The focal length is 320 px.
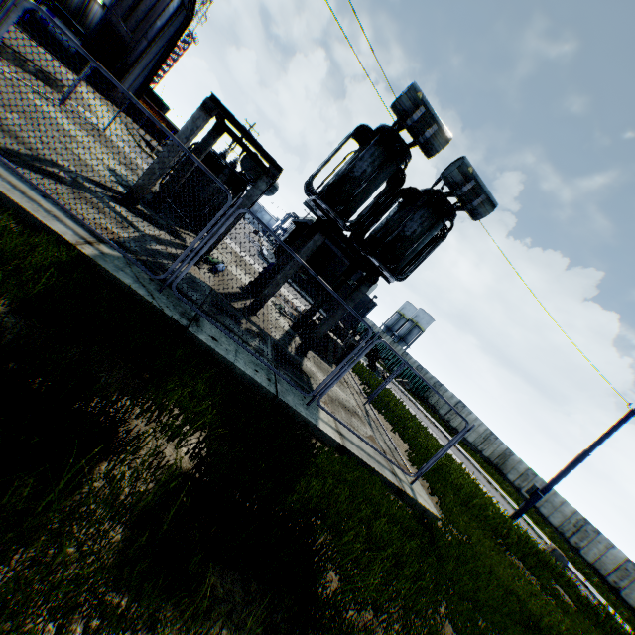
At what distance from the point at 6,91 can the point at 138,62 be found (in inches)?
1053

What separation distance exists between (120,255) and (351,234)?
308 inches

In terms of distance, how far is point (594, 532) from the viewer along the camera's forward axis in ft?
101

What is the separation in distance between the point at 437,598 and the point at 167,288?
22.3ft

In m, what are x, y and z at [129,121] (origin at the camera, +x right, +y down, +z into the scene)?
(-17.01, -17.72, 28.72)

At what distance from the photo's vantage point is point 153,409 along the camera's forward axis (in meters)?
3.22

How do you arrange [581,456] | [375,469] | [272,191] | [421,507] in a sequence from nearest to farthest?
[375,469] → [421,507] → [272,191] → [581,456]

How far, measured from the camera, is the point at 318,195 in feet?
32.1

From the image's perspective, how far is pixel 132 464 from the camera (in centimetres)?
282

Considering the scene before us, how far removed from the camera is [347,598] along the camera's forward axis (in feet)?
10.7

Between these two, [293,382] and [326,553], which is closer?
[326,553]

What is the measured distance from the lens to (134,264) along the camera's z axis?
19.1 ft

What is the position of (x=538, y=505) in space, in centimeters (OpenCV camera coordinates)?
(2468, 2102, 3550)

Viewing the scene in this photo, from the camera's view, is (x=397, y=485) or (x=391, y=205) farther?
(x=391, y=205)

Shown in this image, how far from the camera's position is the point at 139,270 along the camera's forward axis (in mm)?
5785

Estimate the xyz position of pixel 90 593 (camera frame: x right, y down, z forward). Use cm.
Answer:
(-131, 159, 183)

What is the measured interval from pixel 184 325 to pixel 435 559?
589 centimetres

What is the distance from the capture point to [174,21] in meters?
28.1

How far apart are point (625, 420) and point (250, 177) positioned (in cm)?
1945

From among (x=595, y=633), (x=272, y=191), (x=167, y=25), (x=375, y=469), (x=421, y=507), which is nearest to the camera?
(x=375, y=469)

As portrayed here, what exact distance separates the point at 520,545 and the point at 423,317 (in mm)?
58038

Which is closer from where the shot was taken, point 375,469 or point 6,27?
point 6,27

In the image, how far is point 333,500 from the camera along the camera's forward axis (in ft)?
15.2
